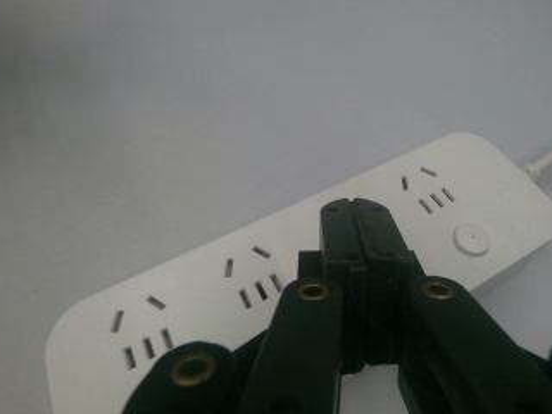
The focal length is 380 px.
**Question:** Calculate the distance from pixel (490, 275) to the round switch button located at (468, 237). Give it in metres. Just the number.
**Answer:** 0.017

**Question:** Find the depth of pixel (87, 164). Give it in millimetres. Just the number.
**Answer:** 219

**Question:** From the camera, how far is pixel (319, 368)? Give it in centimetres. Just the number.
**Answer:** 5.1

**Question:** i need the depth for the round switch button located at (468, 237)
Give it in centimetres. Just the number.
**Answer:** 14.6

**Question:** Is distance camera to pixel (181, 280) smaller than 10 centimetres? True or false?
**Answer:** false

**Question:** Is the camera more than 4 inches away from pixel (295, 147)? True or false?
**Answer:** true

